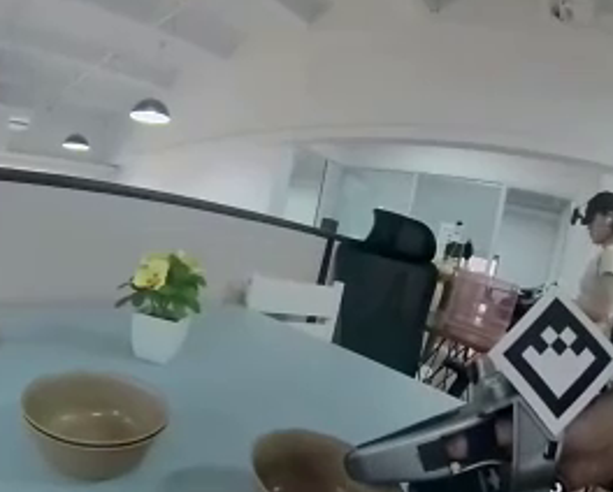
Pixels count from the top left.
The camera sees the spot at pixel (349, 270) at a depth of 1.42 meters.
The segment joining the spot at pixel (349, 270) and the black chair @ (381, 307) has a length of 0.20 meters.
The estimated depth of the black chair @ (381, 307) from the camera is 1.46 meters.
